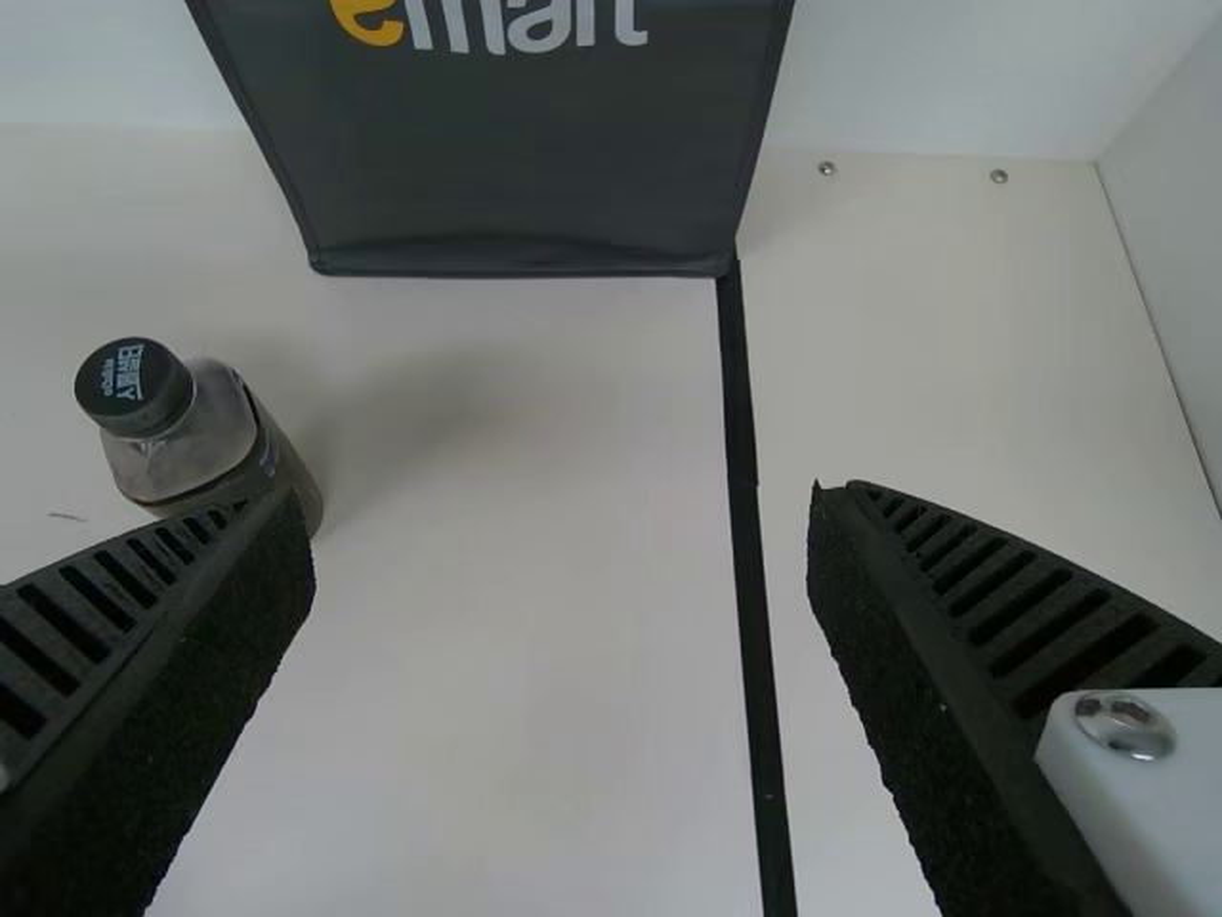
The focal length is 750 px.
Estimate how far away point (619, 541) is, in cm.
45.2
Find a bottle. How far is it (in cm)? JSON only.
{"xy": [193, 440], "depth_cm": 32.5}
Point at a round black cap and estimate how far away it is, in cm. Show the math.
Location: (134, 386)
Edges: (97, 351), (170, 424)
Size in pixels = sqrt((170 - 97)**2 + (424 - 351)**2) = 103 px
True size ~ 4.1 cm
Depth = focal length * true size / size in pixels = 750 * 4.1 / 103 = 29.9 cm
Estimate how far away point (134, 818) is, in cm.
7.1
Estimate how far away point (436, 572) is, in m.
0.44
